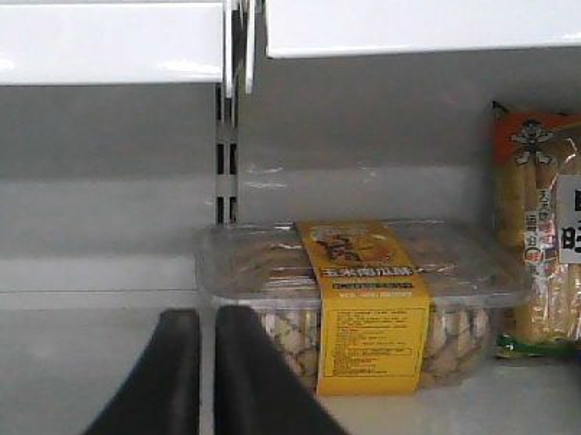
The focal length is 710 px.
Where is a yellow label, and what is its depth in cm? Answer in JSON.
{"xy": [372, 288], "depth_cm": 49.4}
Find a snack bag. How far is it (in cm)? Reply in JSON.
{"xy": [568, 190], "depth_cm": 57.1}
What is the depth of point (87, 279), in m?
0.67
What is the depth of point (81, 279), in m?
0.67
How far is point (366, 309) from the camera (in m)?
0.49
